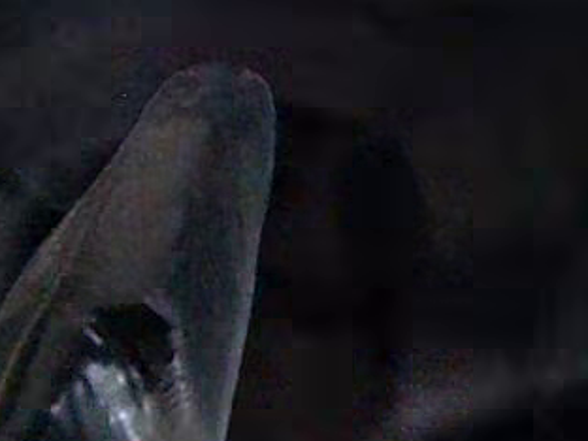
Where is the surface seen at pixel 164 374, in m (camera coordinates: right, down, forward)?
(-0.011, 0.013, 0.066)

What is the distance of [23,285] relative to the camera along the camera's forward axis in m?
0.065

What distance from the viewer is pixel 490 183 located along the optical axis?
0.118 meters

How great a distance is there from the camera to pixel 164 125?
78mm

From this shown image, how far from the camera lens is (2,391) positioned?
59 millimetres

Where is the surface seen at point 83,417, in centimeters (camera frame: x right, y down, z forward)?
(-1.6, 1.5, 6.1)

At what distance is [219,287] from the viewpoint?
71 millimetres

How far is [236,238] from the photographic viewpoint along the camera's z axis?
74 millimetres

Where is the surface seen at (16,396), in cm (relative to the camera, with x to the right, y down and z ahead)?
(-2.0, 1.3, 5.8)

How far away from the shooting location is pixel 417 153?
0.121 meters

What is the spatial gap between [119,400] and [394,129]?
0.072 metres

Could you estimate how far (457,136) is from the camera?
12.0 cm

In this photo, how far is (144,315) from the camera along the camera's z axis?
0.202 ft
